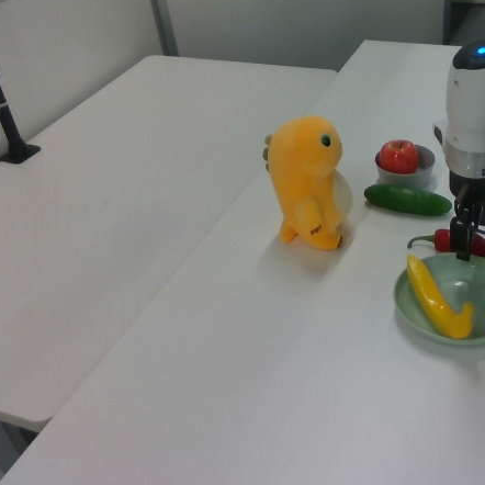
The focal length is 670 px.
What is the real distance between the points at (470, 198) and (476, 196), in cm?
1.0
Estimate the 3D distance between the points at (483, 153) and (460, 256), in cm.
20.9
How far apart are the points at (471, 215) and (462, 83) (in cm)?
22.8
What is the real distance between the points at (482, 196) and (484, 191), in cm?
1.0
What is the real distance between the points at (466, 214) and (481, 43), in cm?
25.7
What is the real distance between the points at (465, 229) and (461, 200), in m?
0.045
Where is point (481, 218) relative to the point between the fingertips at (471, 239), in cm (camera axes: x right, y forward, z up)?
1.9, 1.2, 3.4
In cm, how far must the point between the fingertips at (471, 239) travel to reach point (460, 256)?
5.2
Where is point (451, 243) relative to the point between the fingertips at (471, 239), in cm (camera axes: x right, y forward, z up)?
-4.7, -7.9, -0.3
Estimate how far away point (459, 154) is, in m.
0.923
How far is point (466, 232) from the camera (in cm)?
98.7
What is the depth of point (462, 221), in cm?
98.4
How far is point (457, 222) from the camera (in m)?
0.984
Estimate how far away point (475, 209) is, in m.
1.006
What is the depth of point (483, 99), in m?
0.847
